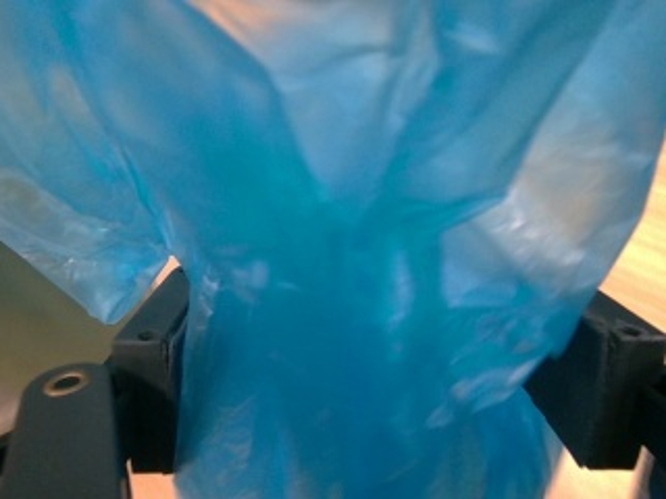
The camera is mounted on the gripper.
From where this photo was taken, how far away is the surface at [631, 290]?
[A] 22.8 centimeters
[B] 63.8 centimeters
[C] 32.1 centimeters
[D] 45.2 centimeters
C
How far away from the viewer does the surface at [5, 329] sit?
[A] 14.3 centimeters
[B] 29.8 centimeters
B
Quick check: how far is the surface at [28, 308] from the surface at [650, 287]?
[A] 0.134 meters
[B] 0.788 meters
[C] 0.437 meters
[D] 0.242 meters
C
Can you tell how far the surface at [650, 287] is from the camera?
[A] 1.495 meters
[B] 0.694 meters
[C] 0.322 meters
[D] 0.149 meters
C
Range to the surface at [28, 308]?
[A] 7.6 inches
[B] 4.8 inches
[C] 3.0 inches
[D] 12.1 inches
D
